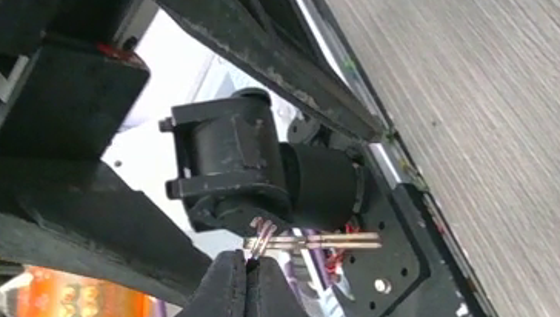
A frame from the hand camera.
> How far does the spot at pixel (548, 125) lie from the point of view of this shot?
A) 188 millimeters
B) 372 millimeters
B
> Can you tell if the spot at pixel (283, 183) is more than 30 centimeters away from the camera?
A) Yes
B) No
A
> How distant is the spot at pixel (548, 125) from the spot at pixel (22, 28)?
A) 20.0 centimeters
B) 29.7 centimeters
B
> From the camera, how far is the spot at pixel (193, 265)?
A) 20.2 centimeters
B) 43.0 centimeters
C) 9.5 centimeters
A
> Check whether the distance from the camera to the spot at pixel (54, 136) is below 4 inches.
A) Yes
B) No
B
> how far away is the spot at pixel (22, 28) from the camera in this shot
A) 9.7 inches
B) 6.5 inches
B
